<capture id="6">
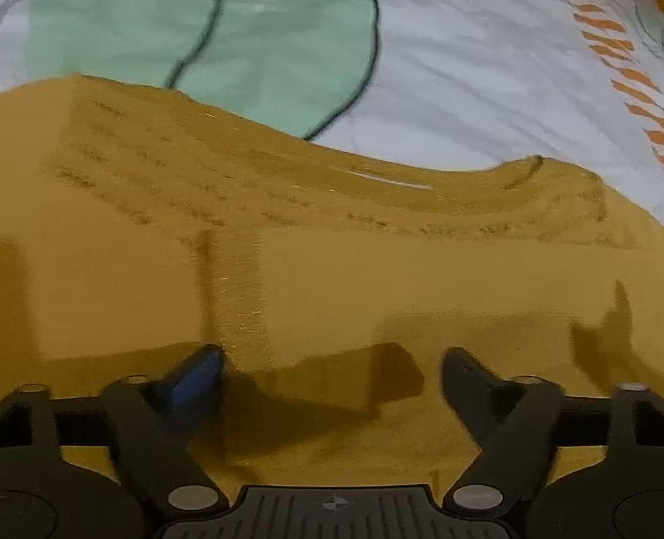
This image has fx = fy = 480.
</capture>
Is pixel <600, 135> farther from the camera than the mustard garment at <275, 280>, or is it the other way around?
pixel <600, 135>
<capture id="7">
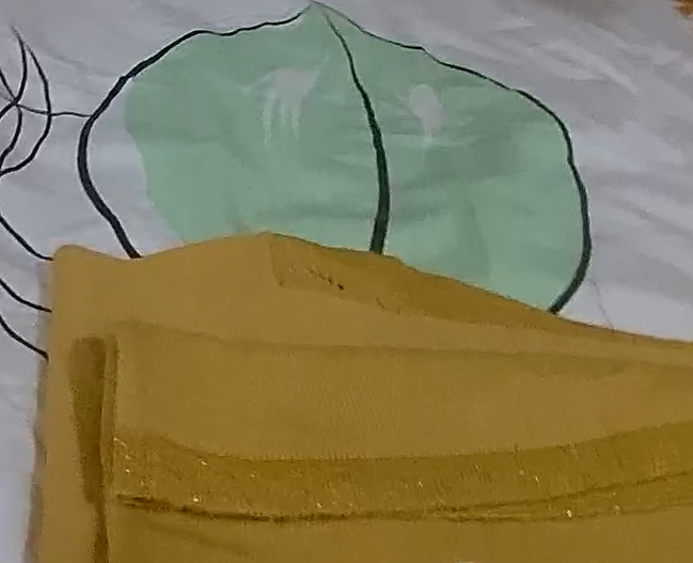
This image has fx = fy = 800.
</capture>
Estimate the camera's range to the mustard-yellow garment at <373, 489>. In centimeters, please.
about 20.5 centimetres
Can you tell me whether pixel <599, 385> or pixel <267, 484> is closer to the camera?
pixel <267, 484>
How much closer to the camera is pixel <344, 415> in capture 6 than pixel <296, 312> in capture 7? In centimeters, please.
10.6 centimetres
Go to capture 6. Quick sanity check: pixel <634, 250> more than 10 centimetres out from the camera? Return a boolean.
true
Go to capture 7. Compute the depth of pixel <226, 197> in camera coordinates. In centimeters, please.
about 30.0 centimetres
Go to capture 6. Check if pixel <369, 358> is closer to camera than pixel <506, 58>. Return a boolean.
true
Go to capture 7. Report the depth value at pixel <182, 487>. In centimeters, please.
about 18.7 centimetres
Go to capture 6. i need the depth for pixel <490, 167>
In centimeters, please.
about 22.5 centimetres
